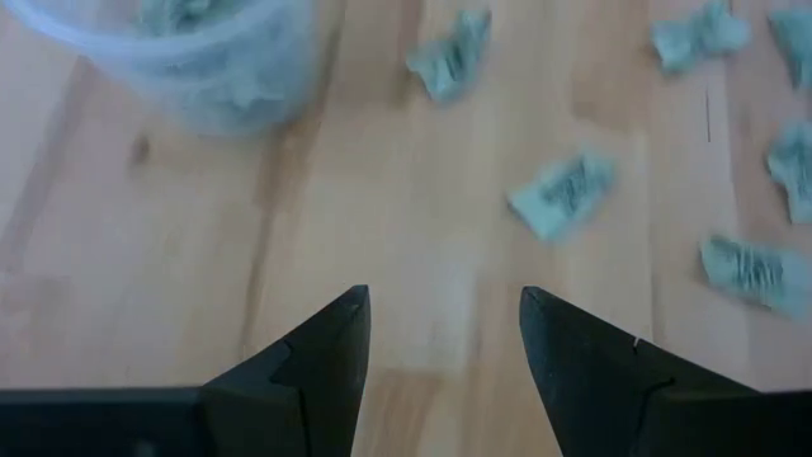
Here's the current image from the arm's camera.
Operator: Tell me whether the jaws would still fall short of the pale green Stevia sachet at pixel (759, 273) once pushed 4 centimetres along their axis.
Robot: yes
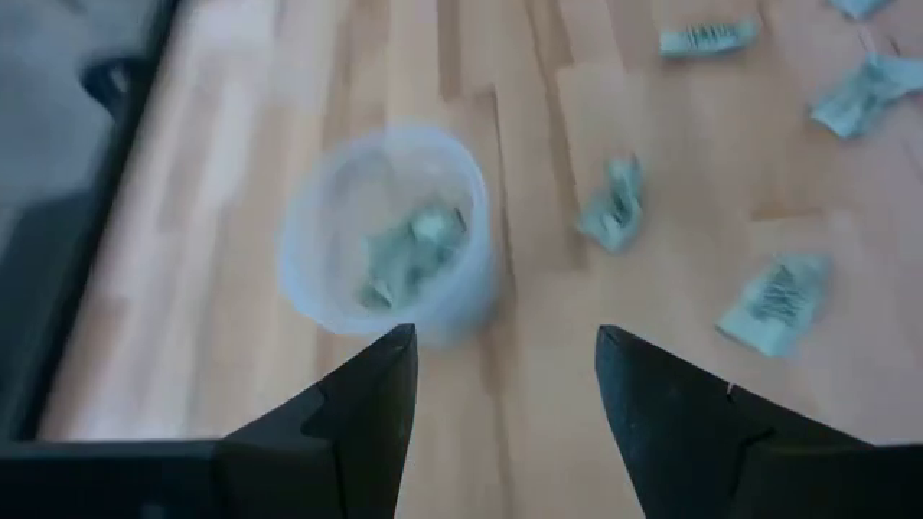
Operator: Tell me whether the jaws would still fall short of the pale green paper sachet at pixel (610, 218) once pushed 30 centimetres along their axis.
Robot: no
